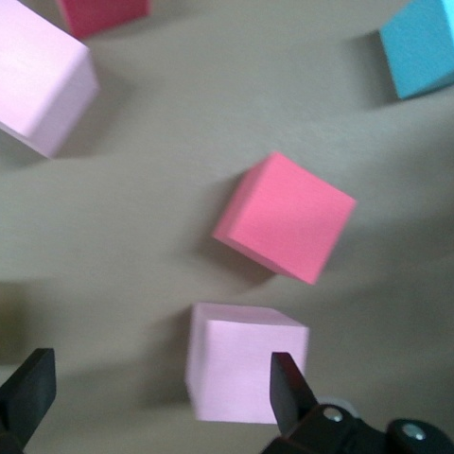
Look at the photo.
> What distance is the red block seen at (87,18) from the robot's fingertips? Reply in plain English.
About 9.0 inches.
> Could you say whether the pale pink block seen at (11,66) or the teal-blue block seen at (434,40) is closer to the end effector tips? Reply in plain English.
The pale pink block, it's closer.
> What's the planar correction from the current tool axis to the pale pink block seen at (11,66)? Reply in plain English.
It's 3.4 inches left and 5.9 inches up in the gripper's frame.
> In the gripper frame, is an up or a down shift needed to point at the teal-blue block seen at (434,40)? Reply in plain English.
For pointing at the teal-blue block seen at (434,40), the required vertical shift in the gripper frame is up.
